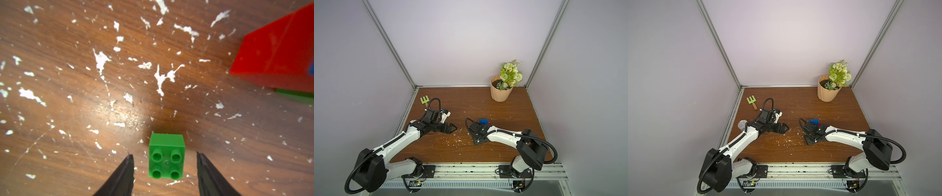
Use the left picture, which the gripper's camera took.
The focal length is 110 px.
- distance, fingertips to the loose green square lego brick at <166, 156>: 5mm
